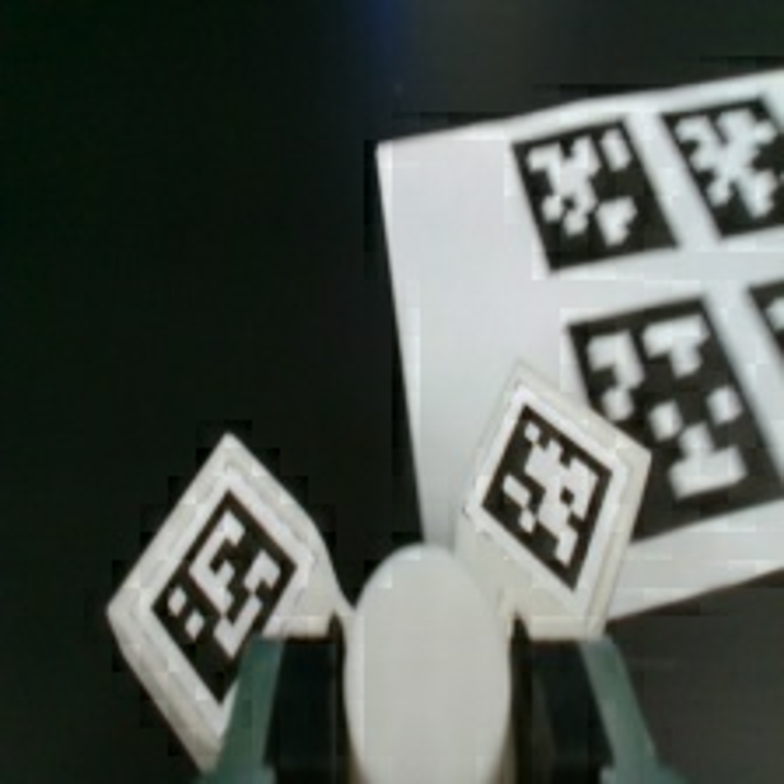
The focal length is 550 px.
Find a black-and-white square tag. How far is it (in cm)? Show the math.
Pixel: (593, 197)
Edges: (534, 211), (649, 179)
Apparent span = sqrt((649 - 534)^2 + (211 - 179)^2) = 119 px
Actual span ≈ 4.4 cm
Depth = focal length * actual span / apparent span = 550 * 4.4 / 119 = 20.3 cm
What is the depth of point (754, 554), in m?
0.139
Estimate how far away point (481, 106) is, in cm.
23.0
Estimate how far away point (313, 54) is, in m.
0.253
